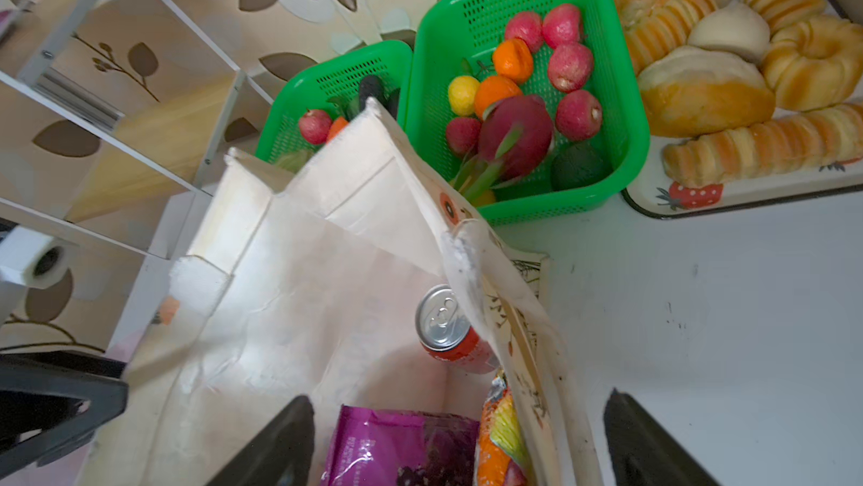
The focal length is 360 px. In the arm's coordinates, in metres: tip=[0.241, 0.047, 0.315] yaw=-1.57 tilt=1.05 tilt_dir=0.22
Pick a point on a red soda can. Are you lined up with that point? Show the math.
Red soda can: pixel (445, 329)
Going straight down, the gripper lands at: (571, 434)
Error right in the image: about -0.082 m
Error up in the image: about 0.072 m
Image right, in the arm's axes = (cos(yaw), sin(yaw)) = (cos(-1.57), sin(-1.57)) = (0.001, -1.000)
Image up, in the arm's axes = (-sin(yaw), cos(yaw)) = (1.000, 0.001)
Move = error right * image right + error up * image up = -0.082 * (0.001, -1.000) + 0.072 * (1.000, 0.001) = (0.072, 0.082) m
Target = tip + move = (0.241, 0.047) + (0.072, 0.082) = (0.313, 0.129) m
Length of the move = sqrt(0.072^2 + 0.082^2) = 0.109 m
Lined up (within 0.02 m)? 0.109 >= 0.02, so no
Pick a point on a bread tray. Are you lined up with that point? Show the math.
Bread tray: pixel (770, 197)
Going straight down, the gripper lands at: (571, 434)
Error right in the image: about 0.224 m
Error up in the image: about 0.188 m
Image right, in the arm's axes = (cos(yaw), sin(yaw)) = (cos(-1.57), sin(-1.57)) = (0.001, -1.000)
Image up, in the arm's axes = (-sin(yaw), cos(yaw)) = (1.000, 0.001)
Move = error right * image right + error up * image up = 0.224 * (0.001, -1.000) + 0.188 * (1.000, 0.001) = (0.188, -0.224) m
Target = tip + move = (0.241, 0.047) + (0.188, -0.224) = (0.429, -0.177) m
Length of the move = sqrt(0.188^2 + (-0.224)^2) = 0.292 m
Lined up (within 0.02 m)? 0.292 >= 0.02, so no
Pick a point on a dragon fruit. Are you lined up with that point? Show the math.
Dragon fruit: pixel (518, 130)
Going straight down, the gripper lands at: (571, 434)
Error right in the image: about -0.003 m
Error up in the image: about 0.268 m
Image right, in the arm's axes = (cos(yaw), sin(yaw)) = (cos(-1.57), sin(-1.57)) = (0.001, -1.000)
Image up, in the arm's axes = (-sin(yaw), cos(yaw)) = (1.000, 0.001)
Move = error right * image right + error up * image up = -0.003 * (0.001, -1.000) + 0.268 * (1.000, 0.001) = (0.268, 0.003) m
Target = tip + move = (0.241, 0.047) + (0.268, 0.003) = (0.509, 0.050) m
Length of the move = sqrt(0.268^2 + 0.003^2) = 0.268 m
Lined up (within 0.02 m)? 0.268 >= 0.02, so no
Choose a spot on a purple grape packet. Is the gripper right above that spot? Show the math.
Purple grape packet: pixel (406, 471)
Going straight down, the gripper lands at: (571, 434)
Error right in the image: about -0.109 m
Error up in the image: about -0.023 m
Image right, in the arm's axes = (cos(yaw), sin(yaw)) = (cos(-1.57), sin(-1.57)) = (0.001, -1.000)
Image up, in the arm's axes = (-sin(yaw), cos(yaw)) = (1.000, 0.001)
Move = error right * image right + error up * image up = -0.109 * (0.001, -1.000) + (-0.023) * (1.000, 0.001) = (-0.023, 0.109) m
Target = tip + move = (0.241, 0.047) + (-0.023, 0.109) = (0.218, 0.156) m
Length of the move = sqrt((-0.023)^2 + 0.109^2) = 0.111 m
Lined up (within 0.02 m)? 0.111 >= 0.02, so no
